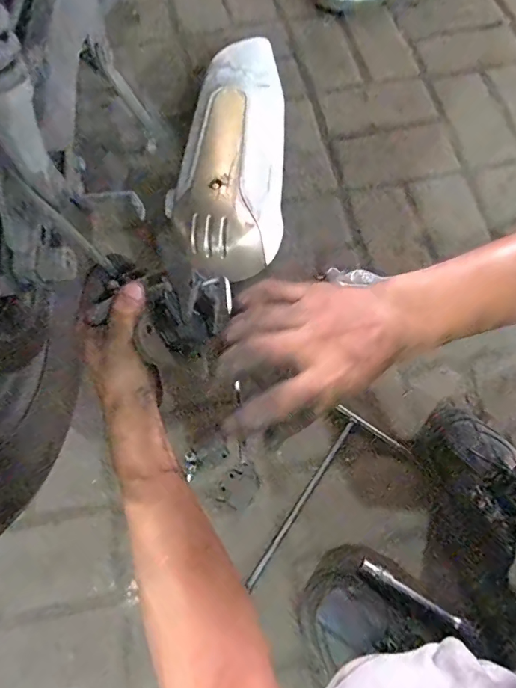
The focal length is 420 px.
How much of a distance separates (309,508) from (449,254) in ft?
1.475

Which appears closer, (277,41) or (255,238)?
(255,238)

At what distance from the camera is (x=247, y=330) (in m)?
0.224

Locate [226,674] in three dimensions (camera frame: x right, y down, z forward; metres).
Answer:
(-0.019, 0.200, 0.256)

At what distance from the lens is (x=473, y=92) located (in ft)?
2.528

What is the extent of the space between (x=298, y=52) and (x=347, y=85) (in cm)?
13.4

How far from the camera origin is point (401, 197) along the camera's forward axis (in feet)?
2.291

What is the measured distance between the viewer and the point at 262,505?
0.559 meters

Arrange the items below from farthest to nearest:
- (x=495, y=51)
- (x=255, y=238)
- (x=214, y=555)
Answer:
1. (x=495, y=51)
2. (x=255, y=238)
3. (x=214, y=555)

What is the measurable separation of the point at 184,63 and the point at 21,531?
0.851 metres

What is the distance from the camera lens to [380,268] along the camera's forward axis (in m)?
0.663

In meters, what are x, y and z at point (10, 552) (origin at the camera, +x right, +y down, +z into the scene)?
(-0.313, 0.263, 0.532)

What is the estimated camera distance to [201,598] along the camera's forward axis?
273mm

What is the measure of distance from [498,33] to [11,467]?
1075 millimetres

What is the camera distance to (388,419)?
0.584m

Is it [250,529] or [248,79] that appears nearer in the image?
[250,529]

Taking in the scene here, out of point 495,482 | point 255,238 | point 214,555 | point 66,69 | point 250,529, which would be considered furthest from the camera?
point 255,238

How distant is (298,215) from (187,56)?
416mm

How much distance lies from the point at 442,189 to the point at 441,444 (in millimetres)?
434

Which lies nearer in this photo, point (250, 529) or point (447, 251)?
point (250, 529)

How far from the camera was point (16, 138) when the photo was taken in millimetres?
284

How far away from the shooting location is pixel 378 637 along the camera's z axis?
0.458 metres

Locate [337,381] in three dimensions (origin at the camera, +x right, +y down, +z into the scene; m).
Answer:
(0.045, 0.021, 0.236)
